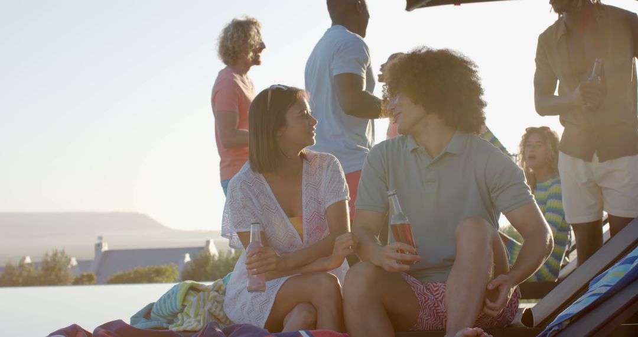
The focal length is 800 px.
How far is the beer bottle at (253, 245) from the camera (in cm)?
320.1
